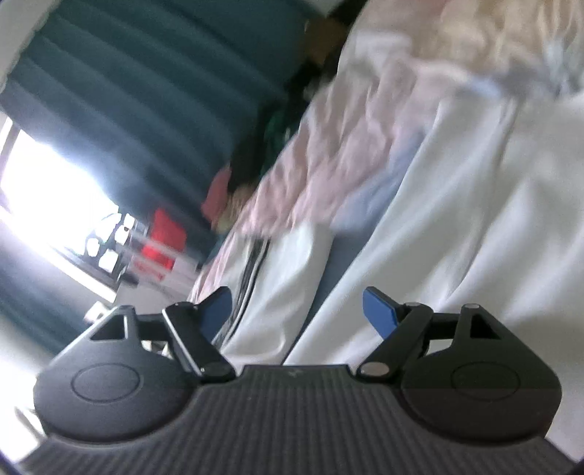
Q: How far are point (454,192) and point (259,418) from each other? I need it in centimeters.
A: 20.5 cm
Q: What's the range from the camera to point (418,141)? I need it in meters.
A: 0.272 m
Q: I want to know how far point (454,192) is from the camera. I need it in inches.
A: 7.3 in
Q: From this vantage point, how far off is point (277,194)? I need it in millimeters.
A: 479 mm
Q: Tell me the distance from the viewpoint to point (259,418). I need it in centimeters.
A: 4.2 cm
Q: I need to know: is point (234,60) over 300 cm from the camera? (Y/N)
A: N
